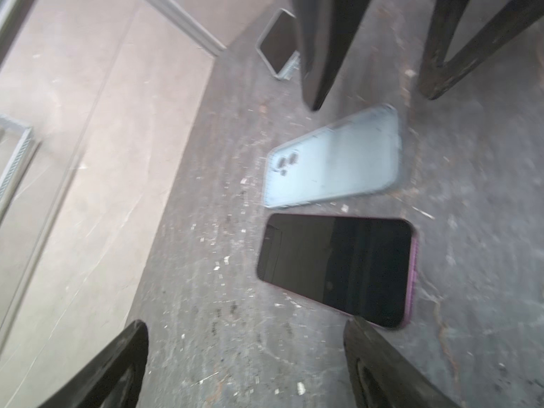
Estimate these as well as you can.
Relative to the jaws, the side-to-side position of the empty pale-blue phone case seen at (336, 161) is 3.7 inches right.
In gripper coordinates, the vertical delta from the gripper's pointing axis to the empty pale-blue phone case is 0.6 inches up.
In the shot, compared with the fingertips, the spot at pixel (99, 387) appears lower.
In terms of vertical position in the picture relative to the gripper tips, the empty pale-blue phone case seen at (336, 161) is further up.
